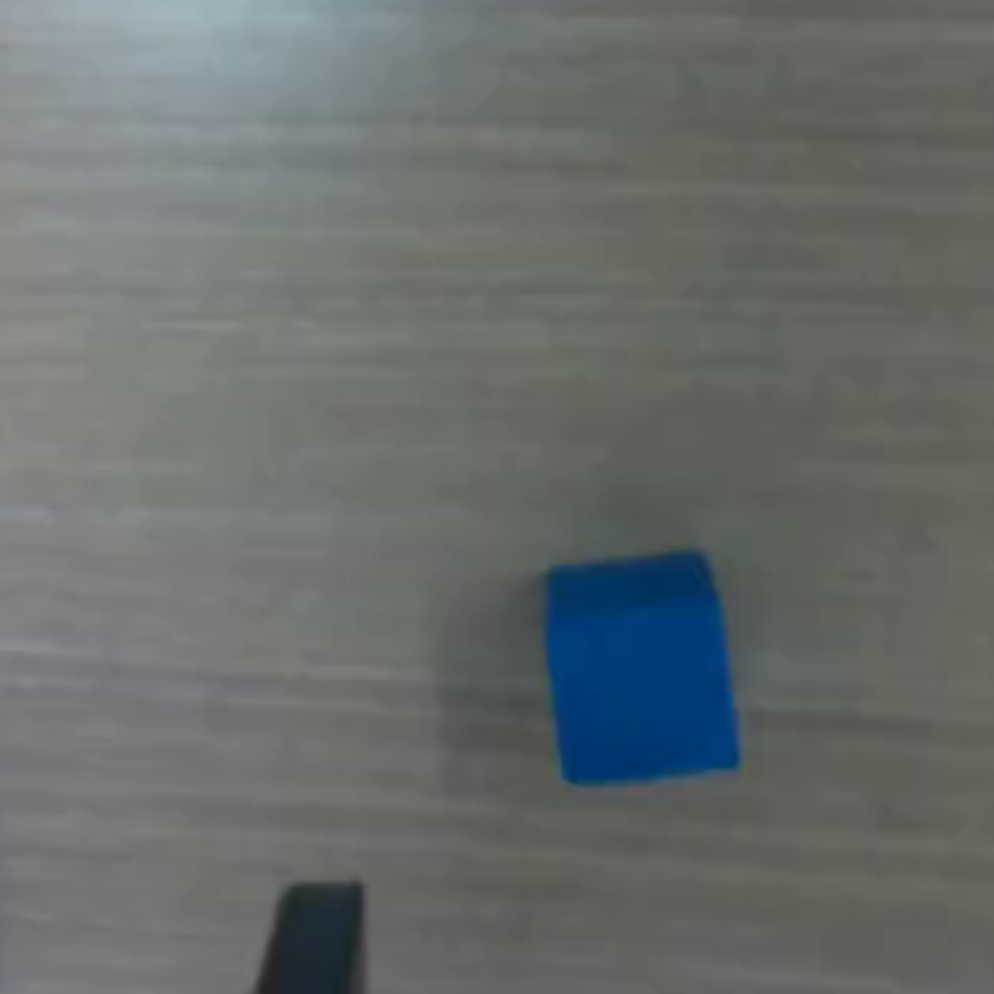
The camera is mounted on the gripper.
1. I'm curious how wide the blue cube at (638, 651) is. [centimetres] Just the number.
2.4
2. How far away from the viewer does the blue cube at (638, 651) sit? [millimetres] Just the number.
229
